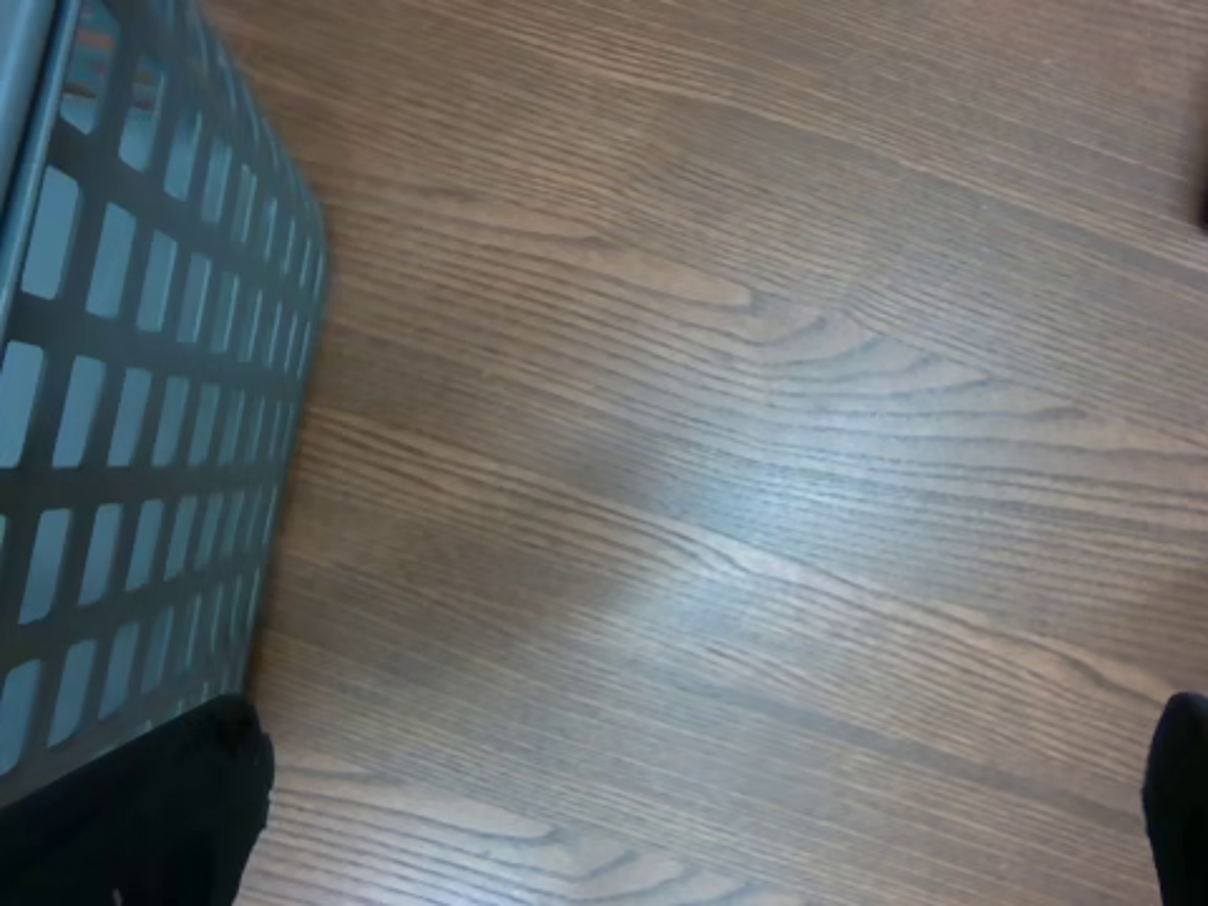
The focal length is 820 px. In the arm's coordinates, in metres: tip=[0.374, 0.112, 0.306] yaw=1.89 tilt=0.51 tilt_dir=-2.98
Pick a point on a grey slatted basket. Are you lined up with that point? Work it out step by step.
Grey slatted basket: pixel (91, 217)
Going straight down, the gripper lands at: (609, 552)
Offset right in the image ≈ -0.115 m
Offset up in the image ≈ 0.086 m
Image right, in the arm's axes = (cos(yaw), sin(yaw)) = (cos(1.89), sin(1.89)) = (-0.314, 0.949)
Image up, in the arm's axes = (-sin(yaw), cos(yaw)) = (-0.949, -0.314)
Move = offset right × image right + offset up × image up = -0.115 × (-0.314, 0.949) + 0.086 × (-0.949, -0.314) = (-0.046, -0.136) m
Goal = tip + move = (0.374, 0.112) + (-0.046, -0.136) = (0.328, -0.024) m
Distance to move = √((-0.046)² + (-0.136)²) = 0.144 m
Lined up (within 0.02 m)? 0.144 ≥ 0.02, so no
